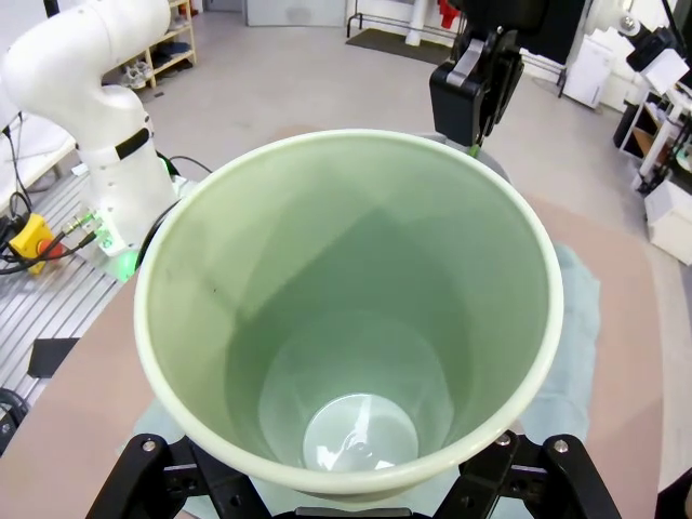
lens-to-pixel (329,65) distance: 2748 mm
pixel (141,205)-pixel (631,215) closer to camera: pixel (141,205)
camera depth of pixel (266,44): 3026 mm
pixel (81,248) range from camera: 566 mm
distance between pixel (50,118) and pixel (131,204): 188 mm
pixel (131,204) range from camera: 517 mm
lens-to-pixel (50,118) distance: 359 mm
